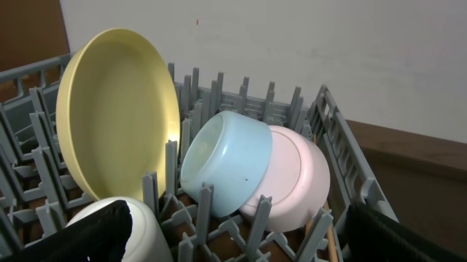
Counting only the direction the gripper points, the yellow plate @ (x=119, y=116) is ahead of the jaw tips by 0.155 m.
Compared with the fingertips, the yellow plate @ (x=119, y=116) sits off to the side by 0.120 m to the left.
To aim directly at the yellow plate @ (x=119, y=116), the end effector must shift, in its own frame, down.
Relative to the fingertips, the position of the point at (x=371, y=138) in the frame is higher.
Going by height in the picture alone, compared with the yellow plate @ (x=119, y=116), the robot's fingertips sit lower.
